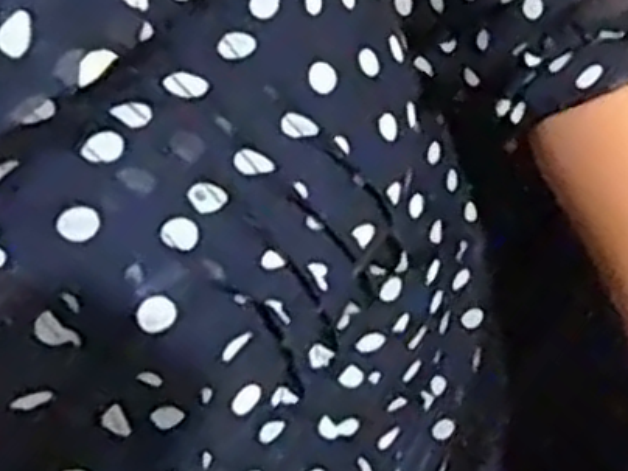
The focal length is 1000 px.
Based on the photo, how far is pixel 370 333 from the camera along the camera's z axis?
1.158 feet

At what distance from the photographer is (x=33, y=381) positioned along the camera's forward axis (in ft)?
0.76

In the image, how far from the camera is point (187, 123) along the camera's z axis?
9.08 inches

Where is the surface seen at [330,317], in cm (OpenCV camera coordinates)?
(0.6, 2.1, 27.6)

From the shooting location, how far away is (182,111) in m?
0.23

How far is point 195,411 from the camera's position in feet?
0.86

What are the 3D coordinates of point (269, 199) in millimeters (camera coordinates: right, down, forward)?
(-9, -9, 245)

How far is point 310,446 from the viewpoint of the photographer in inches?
13.44

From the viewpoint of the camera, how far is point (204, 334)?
0.803 ft

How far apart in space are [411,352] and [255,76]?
0.17m

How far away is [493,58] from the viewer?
345 millimetres

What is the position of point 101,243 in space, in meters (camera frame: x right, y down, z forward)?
(-0.044, 0.001, 0.234)

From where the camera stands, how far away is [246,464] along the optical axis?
0.33 meters
